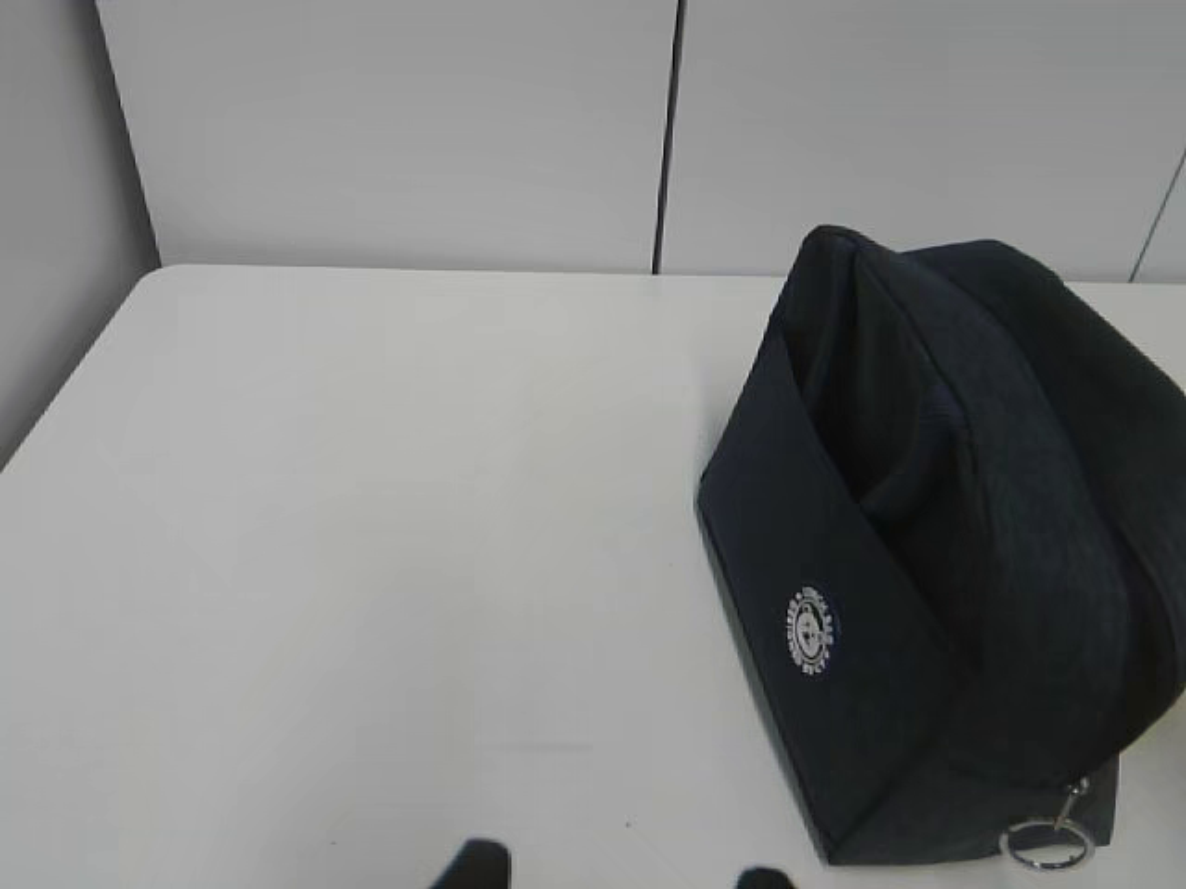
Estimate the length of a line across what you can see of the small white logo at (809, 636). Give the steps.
Real span ~ 3.7 cm
Edge pixels: (809, 588), (809, 675)
Span in the image = 675 - 588 = 87 px
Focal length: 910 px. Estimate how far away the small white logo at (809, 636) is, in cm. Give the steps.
Depth = focal length * real span / span in the image = 910 * 3.7 / 87 = 38.7 cm
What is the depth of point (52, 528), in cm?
52.3
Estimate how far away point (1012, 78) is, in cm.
69.6
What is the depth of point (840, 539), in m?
0.375
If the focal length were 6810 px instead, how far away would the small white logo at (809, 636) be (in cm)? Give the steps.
Depth = focal length * real span / span in the image = 6810 * 3.7 / 87 = 289.6 cm
